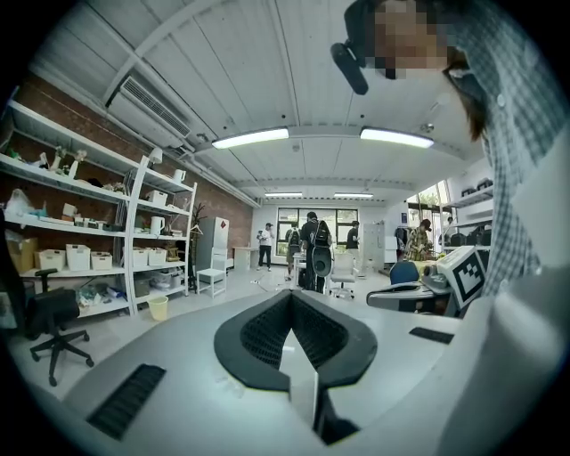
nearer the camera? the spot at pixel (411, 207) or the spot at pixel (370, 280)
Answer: spot at pixel (370, 280)
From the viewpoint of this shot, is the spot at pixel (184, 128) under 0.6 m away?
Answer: No.
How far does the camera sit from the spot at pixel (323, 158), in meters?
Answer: 2.75
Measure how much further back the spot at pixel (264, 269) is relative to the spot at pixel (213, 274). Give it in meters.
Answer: 2.68
